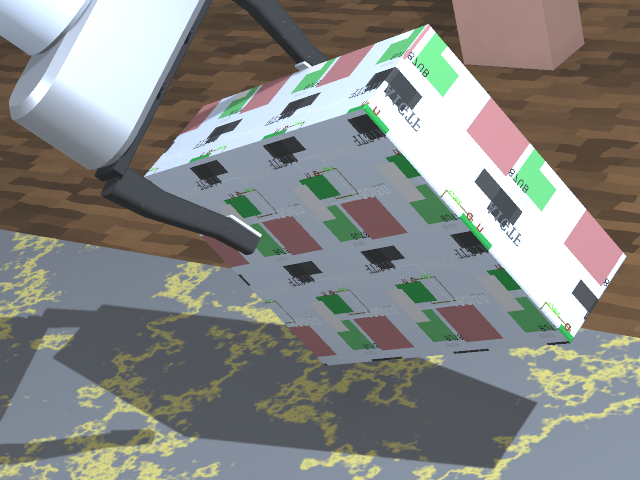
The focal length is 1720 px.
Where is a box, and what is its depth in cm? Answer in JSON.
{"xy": [393, 208], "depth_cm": 85.3}
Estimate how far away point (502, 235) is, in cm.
83.7
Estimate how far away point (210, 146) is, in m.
0.94
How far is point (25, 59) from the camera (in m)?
3.82
